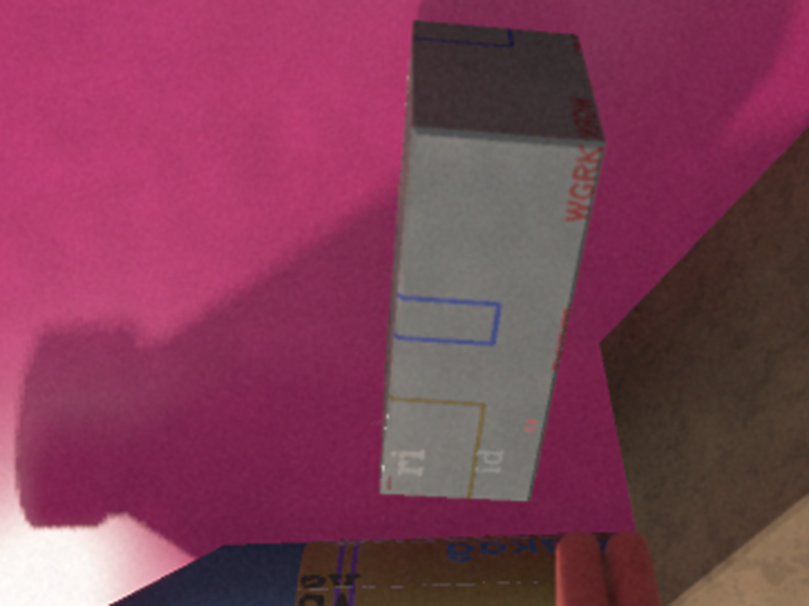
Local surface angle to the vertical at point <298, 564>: 18°
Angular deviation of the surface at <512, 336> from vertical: 90°
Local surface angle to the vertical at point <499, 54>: 0°
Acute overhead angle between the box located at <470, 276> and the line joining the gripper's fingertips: 82°
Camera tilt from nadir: 37°
